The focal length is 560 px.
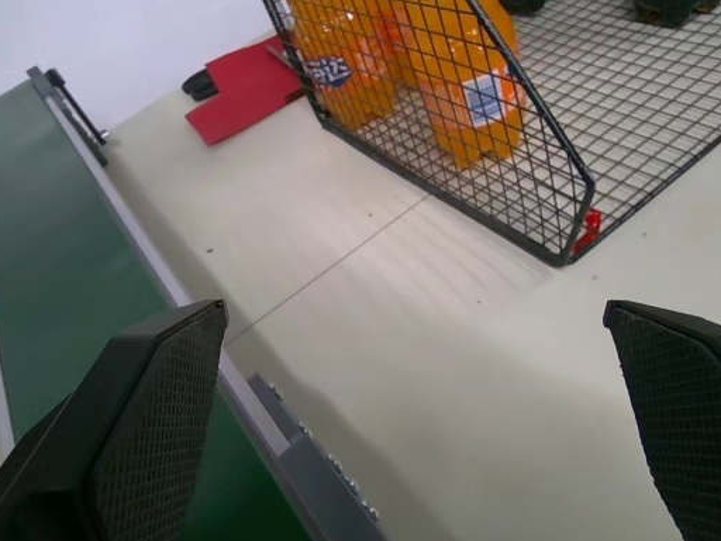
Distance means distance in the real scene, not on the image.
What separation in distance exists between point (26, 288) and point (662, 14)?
17.31 inches

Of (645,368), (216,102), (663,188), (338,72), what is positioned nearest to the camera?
(645,368)

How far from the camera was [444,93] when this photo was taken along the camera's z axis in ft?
1.047

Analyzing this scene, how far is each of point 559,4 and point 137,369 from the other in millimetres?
495

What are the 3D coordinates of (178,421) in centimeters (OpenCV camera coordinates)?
(-2.6, 2.2, 7.9)

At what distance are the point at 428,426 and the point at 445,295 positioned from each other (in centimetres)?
7.6

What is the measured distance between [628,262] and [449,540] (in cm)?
15.7

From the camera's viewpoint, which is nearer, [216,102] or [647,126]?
[647,126]

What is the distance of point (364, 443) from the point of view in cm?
25.4

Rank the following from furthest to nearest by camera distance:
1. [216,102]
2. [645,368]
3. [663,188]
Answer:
[216,102], [663,188], [645,368]

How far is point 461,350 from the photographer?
0.270m

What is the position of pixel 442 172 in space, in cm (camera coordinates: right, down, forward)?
(5.4, -6.4, 36.4)

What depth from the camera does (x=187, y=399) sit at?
0.274 feet

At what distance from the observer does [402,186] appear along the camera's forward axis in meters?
0.369

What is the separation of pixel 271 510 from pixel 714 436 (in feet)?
0.417

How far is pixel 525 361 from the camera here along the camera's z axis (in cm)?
25.4

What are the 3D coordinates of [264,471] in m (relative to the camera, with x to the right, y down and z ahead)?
(-0.030, 0.063, 0.174)

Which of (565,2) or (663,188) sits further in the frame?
(565,2)

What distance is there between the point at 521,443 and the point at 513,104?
0.187 m

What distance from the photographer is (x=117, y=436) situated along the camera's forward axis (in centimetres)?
6.2

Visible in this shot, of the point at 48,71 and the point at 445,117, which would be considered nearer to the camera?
the point at 445,117

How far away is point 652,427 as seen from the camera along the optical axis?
0.090 metres

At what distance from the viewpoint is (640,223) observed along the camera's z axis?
0.285 m
